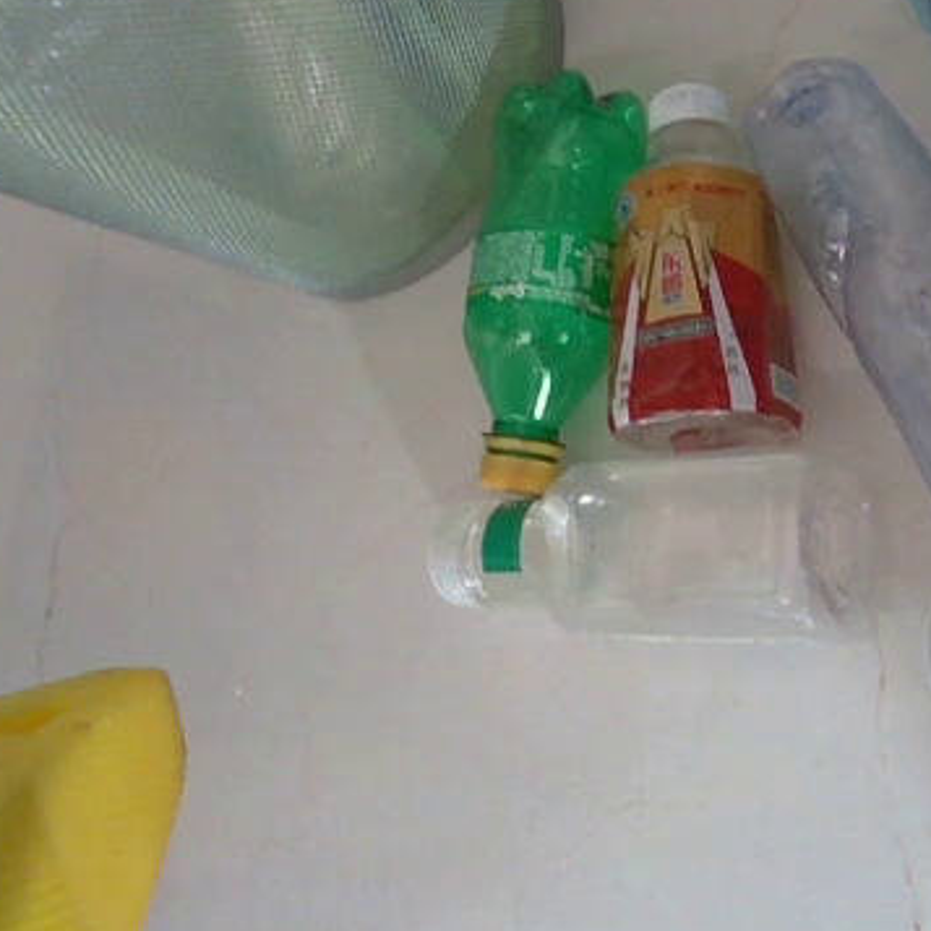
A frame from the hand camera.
**Question:** If the arm carries something sideways from the green bottle at (x=548, y=269) to the red-labelled bottle at (x=700, y=277), which direction does it move across the picture, right or left?
**Answer:** right

**Question:** If sunlight bounced off a mirror at the green bottle at (x=548, y=269) and landed on the red-labelled bottle at (x=700, y=277), which way in the frame would the reflected light travel, left or right?
**Answer:** right

